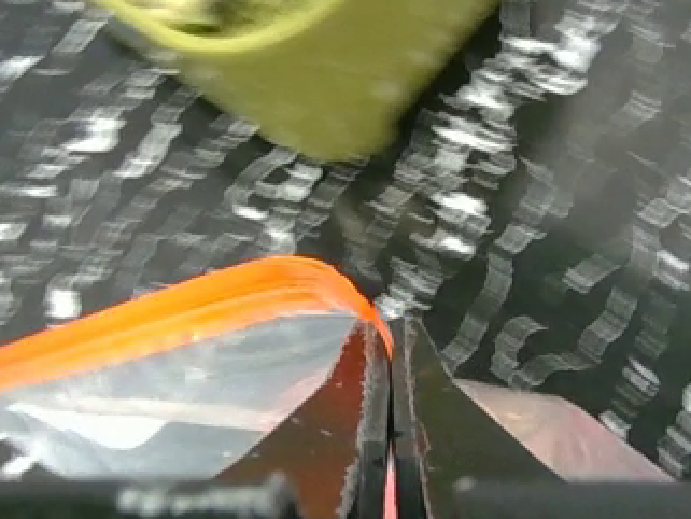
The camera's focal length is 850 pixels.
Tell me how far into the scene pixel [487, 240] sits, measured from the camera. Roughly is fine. It's 53 centimetres away.
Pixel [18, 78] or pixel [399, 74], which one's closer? Looks like pixel [399, 74].
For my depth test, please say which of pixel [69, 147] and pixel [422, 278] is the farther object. Farther: pixel [69, 147]
